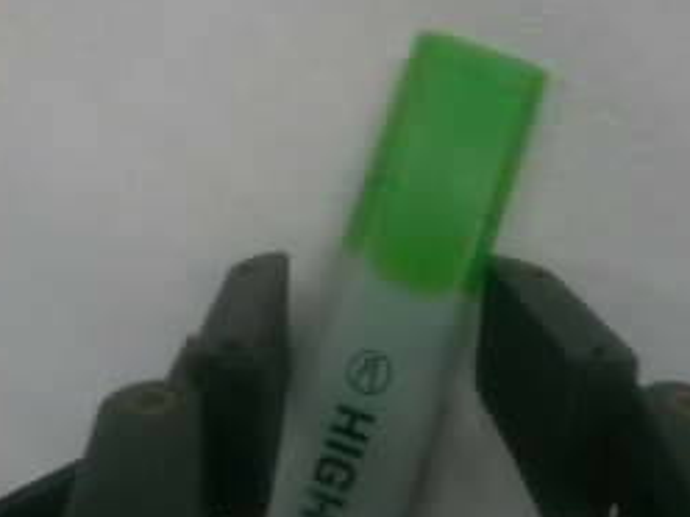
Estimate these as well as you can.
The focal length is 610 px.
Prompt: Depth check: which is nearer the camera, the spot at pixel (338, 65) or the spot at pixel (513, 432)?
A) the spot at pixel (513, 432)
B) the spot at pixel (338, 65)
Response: A) the spot at pixel (513, 432)

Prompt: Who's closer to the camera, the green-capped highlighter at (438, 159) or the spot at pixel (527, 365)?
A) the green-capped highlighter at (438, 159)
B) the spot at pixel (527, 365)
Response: B) the spot at pixel (527, 365)

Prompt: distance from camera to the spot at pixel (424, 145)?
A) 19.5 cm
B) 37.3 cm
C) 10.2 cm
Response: C) 10.2 cm

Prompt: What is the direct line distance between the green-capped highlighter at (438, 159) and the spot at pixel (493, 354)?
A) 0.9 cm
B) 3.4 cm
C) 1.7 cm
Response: B) 3.4 cm

